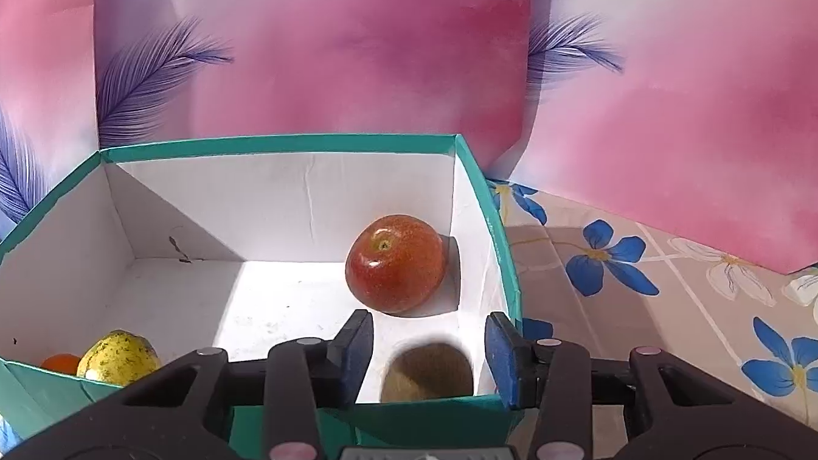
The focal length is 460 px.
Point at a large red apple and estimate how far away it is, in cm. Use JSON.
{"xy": [398, 259], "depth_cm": 29.1}
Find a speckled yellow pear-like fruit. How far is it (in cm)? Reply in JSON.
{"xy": [118, 358], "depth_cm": 19.0}
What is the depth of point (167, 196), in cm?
31.6
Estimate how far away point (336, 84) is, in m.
0.39
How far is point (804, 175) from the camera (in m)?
0.30
